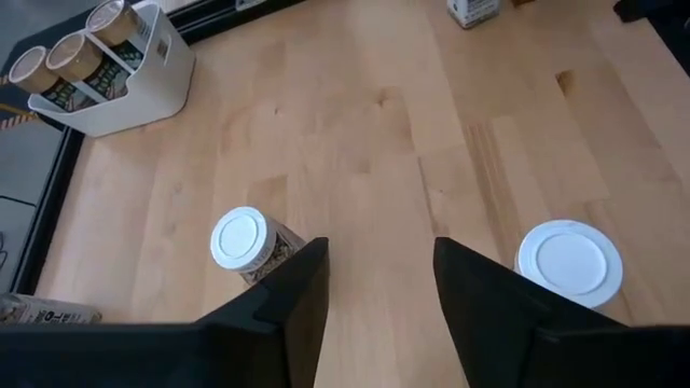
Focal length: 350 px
the white-lidded jar at column 566, row 257 left/right from fingers: Right 0.095 m
jaw tips to the white-lidded jar at column 566, row 257 forward along the approach axis: 0.051 m
